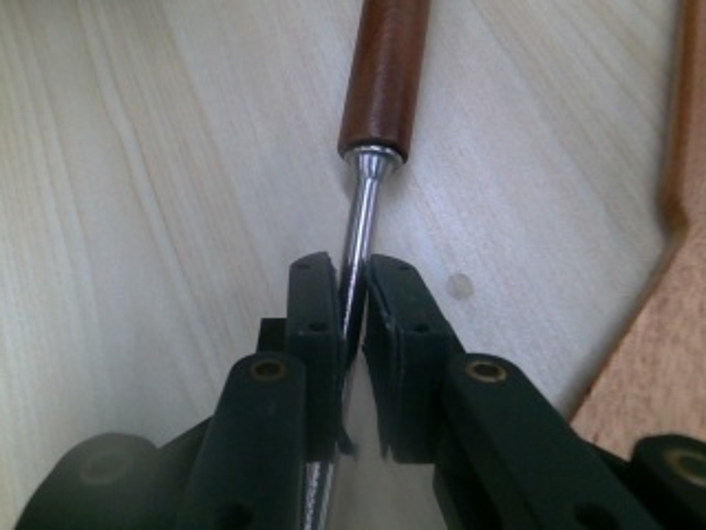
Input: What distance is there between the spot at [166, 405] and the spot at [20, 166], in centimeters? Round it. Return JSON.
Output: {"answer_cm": 9}
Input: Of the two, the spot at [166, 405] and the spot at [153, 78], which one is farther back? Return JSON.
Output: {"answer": "spot at [153, 78]"}
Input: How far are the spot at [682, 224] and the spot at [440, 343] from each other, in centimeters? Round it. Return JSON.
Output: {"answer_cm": 7}
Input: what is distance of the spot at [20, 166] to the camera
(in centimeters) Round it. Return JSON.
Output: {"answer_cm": 14}
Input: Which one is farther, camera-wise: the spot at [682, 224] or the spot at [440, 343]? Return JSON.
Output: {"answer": "spot at [682, 224]"}
